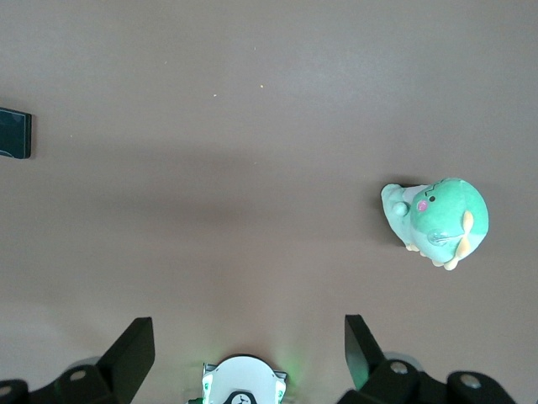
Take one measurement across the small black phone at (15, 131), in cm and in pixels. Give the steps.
Actual span ≈ 8.3 cm
Edge pixels: (14, 157), (16, 111)
Span in the image = √((16 - 14)² + (157 - 111)²) = 46 px
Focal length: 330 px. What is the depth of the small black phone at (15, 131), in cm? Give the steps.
Distance from the camera = focal length · actual span / span in the image = 330 · 8.3 / 46 = 59.5 cm
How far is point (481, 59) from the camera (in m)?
0.543
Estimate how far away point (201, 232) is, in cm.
64.2
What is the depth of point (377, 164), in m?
0.598
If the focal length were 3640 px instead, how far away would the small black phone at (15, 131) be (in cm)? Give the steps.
Distance from the camera = focal length · actual span / span in the image = 3640 · 8.3 / 46 = 656.8 cm
